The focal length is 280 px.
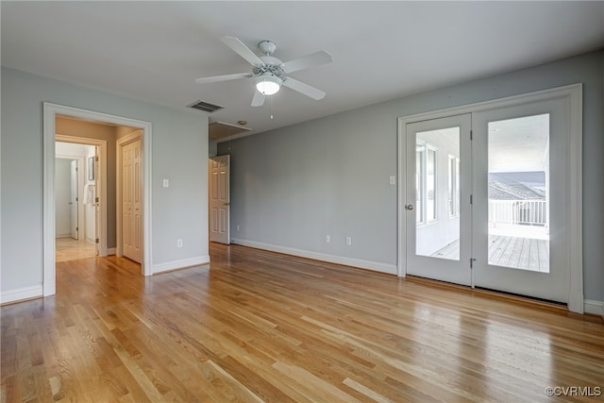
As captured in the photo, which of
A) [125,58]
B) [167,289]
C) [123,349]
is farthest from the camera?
[167,289]

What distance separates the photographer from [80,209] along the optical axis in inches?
275

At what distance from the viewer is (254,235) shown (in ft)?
19.9

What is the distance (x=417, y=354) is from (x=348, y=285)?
5.16 ft

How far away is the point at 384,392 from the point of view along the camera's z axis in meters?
1.59

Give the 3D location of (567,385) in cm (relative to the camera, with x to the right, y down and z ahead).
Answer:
(159, 110, 165)

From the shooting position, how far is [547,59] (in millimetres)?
2787

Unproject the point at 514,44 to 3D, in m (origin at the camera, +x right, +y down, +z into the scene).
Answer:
(1.94, -1.42, 2.51)

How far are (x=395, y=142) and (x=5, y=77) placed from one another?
4.62 meters

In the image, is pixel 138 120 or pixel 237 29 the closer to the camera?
pixel 237 29

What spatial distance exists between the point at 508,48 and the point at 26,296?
553 cm

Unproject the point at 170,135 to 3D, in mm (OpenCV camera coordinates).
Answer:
(-2042, -1024, 4273)

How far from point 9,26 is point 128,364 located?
2.78 m

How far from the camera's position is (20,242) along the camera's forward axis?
3.00 m

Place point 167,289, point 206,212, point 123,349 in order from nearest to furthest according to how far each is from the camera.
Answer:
point 123,349
point 167,289
point 206,212

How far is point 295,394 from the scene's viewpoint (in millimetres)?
1579

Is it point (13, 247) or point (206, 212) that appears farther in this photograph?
point (206, 212)

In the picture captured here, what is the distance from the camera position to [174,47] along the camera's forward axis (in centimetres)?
254

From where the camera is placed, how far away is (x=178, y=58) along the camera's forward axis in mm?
2744

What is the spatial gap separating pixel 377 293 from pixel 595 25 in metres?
3.07

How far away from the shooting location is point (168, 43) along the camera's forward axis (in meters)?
2.47

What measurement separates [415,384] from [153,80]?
12.7 feet

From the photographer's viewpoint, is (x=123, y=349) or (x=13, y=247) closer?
(x=123, y=349)
